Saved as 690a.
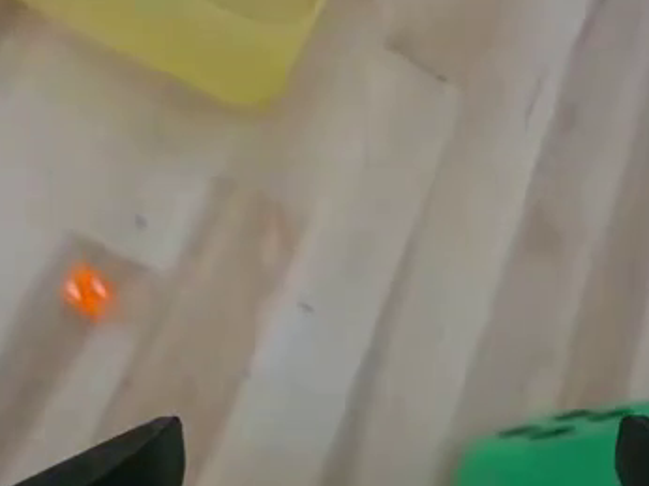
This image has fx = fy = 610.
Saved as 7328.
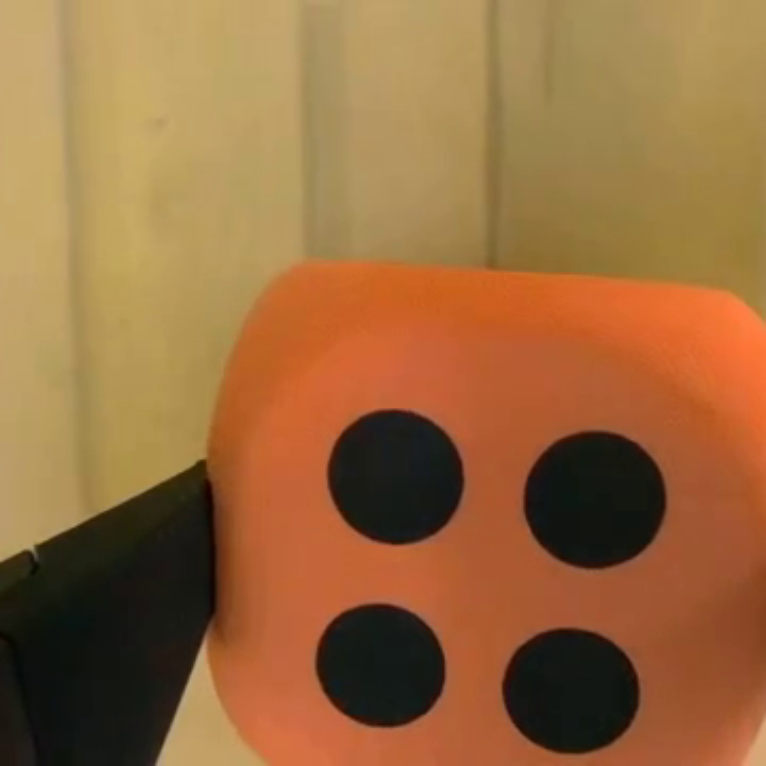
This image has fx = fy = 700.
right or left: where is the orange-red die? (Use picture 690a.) Left
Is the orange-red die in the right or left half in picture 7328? Right
